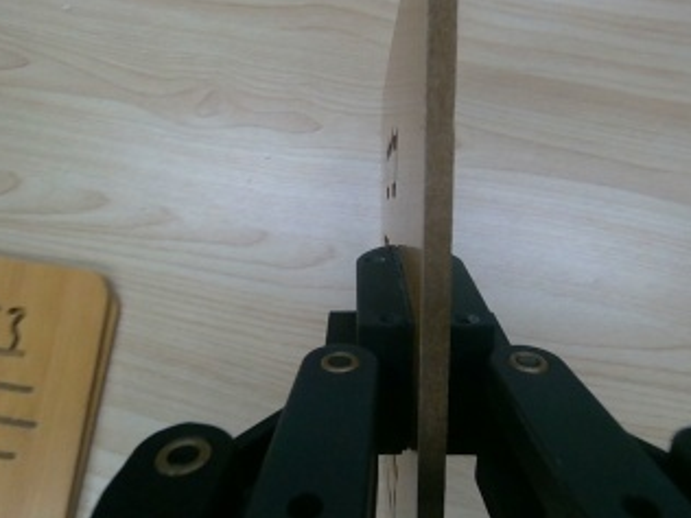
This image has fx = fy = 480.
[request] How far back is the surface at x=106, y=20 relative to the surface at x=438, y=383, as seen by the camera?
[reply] 185 millimeters.
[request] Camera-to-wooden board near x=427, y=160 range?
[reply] 66 millimeters.
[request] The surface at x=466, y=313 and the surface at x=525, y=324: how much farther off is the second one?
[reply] 124 millimeters.
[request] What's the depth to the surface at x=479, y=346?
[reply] 77 millimeters.
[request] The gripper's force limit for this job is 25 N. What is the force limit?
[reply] 25 N
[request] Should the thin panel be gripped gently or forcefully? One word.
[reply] Gently
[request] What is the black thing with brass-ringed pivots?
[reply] a robot gripper
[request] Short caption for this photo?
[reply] Gripper holding a thin panel upright
